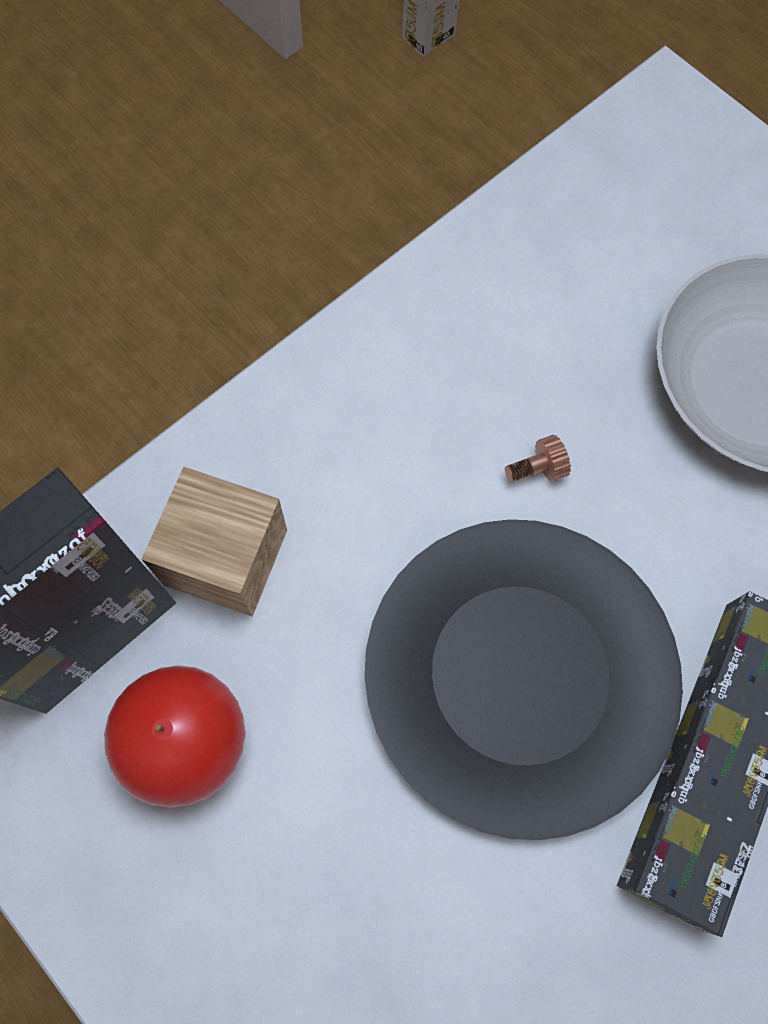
Can you tell how far the box @ (710, 781) is from the camera, in cm?
=> 49.0cm.
what is distance of the plate @ (523, 679) to the camera
[cm]
=> 53.9cm.
Length of the straight line joining the cube @ (216, 541) and the box @ (710, 781), in cm?
=> 30.7cm.
Report the depth value at the cube @ (216, 541). [cm]
=> 50.5cm.
Where along the depth axis is the bolt @ (543, 461), counting from the camera, in cm?
=> 56.9cm.
What distance separates pixel (507, 984) from the camera, in cm?
=> 48.8cm.
